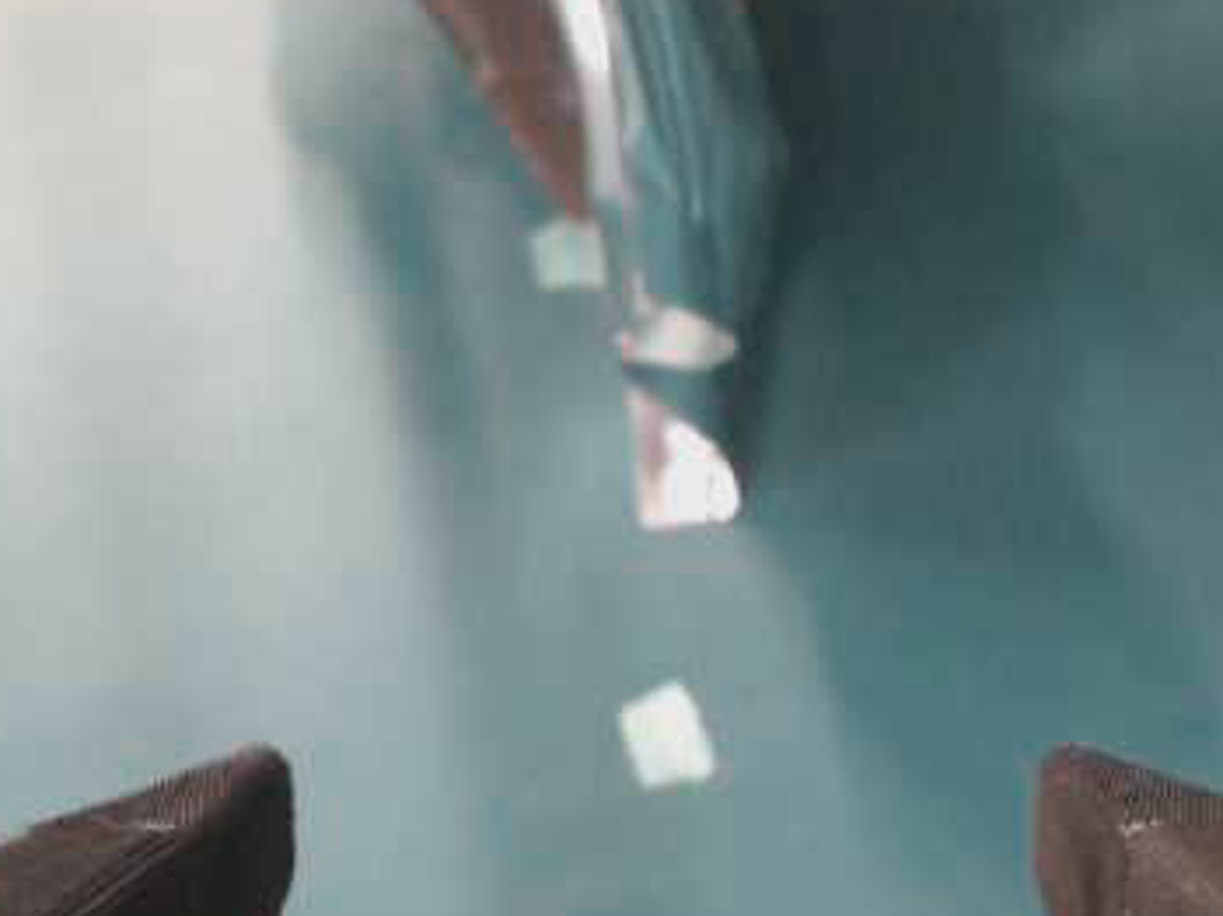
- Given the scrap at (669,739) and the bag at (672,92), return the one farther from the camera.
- The scrap sits farther back.
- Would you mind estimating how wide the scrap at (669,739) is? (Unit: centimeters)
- I'd say 1.4 cm.
